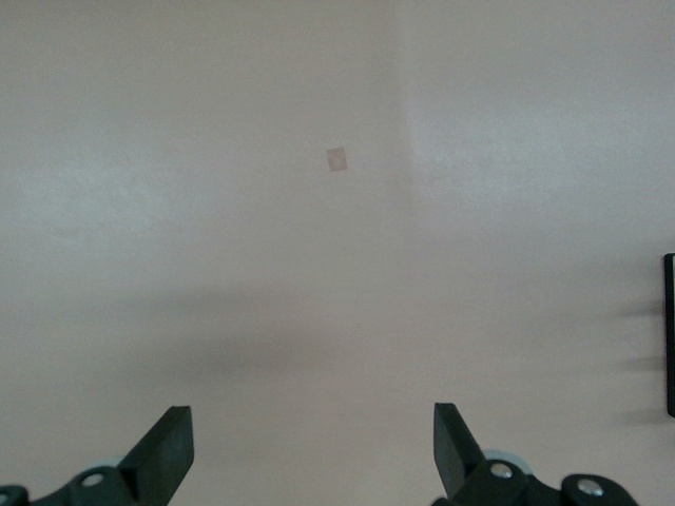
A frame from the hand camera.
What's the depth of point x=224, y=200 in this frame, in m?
About 0.554 m.
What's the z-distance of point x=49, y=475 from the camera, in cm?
About 60.3 cm.
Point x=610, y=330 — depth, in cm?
About 54.9 cm.
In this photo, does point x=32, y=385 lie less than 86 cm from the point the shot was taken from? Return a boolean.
True
